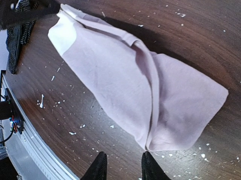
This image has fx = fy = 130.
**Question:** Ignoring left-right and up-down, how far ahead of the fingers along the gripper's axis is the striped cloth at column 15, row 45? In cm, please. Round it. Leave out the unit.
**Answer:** 23

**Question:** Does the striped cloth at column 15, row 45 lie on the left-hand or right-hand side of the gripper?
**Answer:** left

